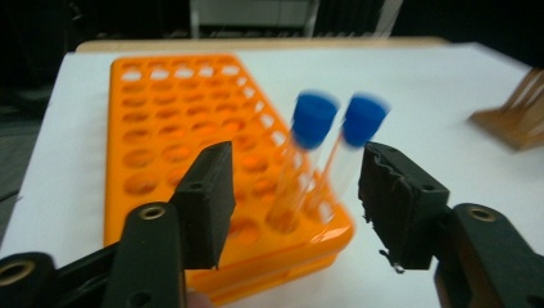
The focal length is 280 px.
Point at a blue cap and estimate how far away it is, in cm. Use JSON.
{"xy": [316, 108], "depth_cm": 10.3}
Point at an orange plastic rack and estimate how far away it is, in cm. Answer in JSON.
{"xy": [189, 103], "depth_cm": 22.3}
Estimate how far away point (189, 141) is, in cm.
18.8
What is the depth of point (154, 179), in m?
0.16
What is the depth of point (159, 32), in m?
1.51
